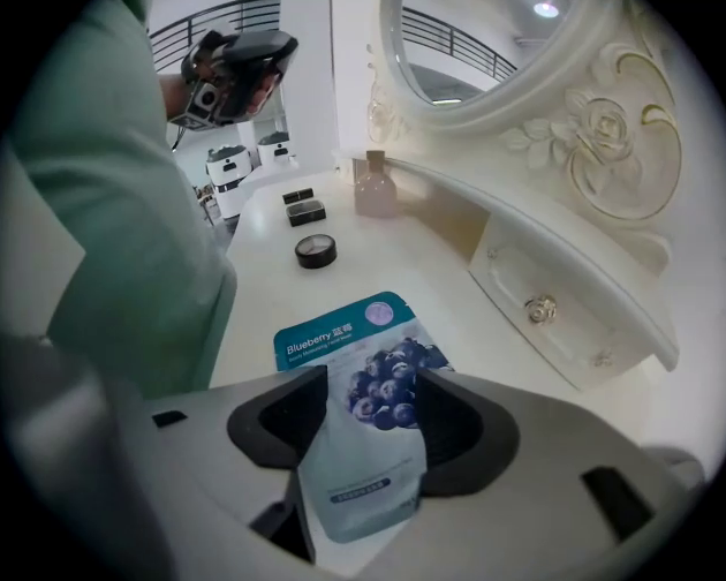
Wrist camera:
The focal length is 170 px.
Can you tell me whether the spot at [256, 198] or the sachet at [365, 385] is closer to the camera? the sachet at [365, 385]
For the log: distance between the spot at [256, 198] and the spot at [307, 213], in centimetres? ~32.6 centimetres
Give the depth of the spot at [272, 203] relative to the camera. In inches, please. ~15.3 inches
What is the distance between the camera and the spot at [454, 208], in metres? ~0.263 metres
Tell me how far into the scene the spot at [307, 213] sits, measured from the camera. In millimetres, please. ~277 millimetres
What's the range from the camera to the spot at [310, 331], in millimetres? ~140 millimetres
